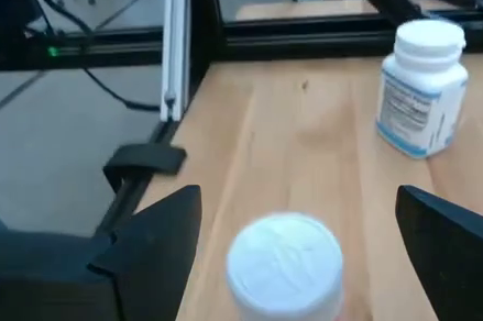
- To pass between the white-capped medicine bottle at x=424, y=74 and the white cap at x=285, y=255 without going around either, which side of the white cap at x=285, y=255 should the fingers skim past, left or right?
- right
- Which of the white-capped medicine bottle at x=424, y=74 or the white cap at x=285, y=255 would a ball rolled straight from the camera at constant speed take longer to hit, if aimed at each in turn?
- the white-capped medicine bottle
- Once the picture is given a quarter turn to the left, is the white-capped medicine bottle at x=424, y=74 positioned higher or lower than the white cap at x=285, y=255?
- higher
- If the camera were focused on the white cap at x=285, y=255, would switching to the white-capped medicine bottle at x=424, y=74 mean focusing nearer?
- no
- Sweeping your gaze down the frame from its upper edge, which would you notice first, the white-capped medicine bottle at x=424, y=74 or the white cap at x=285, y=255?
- the white-capped medicine bottle
